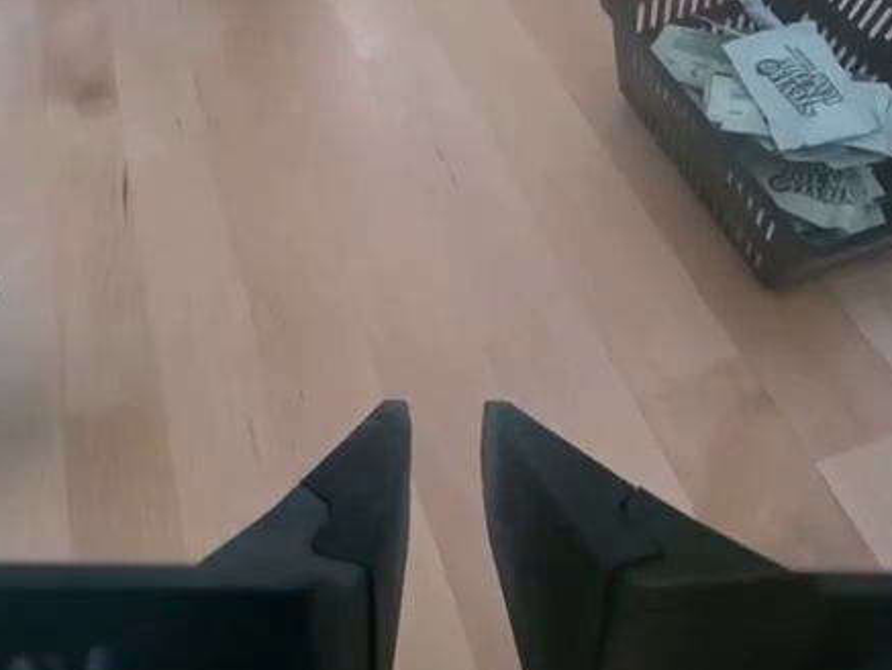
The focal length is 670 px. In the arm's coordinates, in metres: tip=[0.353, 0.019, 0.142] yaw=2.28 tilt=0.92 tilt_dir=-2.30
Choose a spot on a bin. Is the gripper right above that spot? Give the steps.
Bin: pixel (793, 231)
Spot straight below the gripper: (485, 603)
Gap right in the picture ≈ 0.117 m
Gap up in the picture ≈ 0.109 m
Picture right, in the arm's axes = (cos(yaw), sin(yaw)) = (cos(2.28), sin(2.28)) = (-0.651, 0.759)
Picture up, in the arm's axes = (-sin(yaw), cos(yaw)) = (-0.759, -0.651)
Move = gap right * picture right + gap up * picture up = 0.117 * (-0.651, 0.759) + 0.109 * (-0.759, -0.651) = (-0.159, 0.018) m
Target = tip + move = (0.353, 0.019) + (-0.159, 0.018) = (0.194, 0.037) m
Length of the move = sqrt((-0.159)^2 + 0.018^2) = 0.160 m
Lined up (within 0.02 m)? 0.160 >= 0.02, so no
